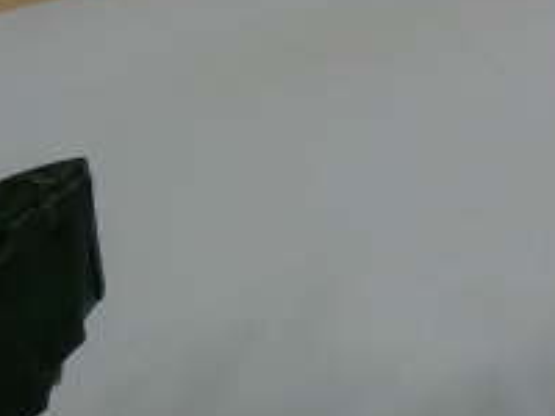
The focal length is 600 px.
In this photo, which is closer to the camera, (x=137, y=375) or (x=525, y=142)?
(x=137, y=375)

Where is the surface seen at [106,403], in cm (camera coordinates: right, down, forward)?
(-4.8, 5.5, 18.1)

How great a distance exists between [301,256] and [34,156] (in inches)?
5.16

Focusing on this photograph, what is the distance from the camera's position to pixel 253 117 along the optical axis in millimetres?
275

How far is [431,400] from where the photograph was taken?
16.9 centimetres

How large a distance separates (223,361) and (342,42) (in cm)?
19.4

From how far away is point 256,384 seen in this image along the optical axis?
7.06 inches

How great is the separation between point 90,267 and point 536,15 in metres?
0.313

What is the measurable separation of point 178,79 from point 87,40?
0.247 feet

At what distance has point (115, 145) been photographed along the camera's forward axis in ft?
0.884

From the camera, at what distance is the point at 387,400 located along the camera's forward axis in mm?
171

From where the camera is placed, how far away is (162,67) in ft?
1.027

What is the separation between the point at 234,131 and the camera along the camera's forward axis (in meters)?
0.268

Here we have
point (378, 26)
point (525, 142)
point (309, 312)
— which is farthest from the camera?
point (378, 26)

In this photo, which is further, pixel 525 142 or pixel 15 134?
pixel 15 134

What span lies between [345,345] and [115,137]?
148mm

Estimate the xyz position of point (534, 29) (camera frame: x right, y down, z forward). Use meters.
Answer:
(0.140, -0.098, 0.311)

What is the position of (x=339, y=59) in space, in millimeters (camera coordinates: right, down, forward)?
(32, -76, 304)

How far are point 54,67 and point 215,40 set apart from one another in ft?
0.278

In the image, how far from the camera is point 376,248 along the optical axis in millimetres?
211

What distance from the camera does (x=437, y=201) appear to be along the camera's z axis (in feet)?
0.735

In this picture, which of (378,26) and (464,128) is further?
(378,26)

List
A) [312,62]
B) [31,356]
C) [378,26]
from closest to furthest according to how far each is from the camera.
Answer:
[31,356]
[312,62]
[378,26]
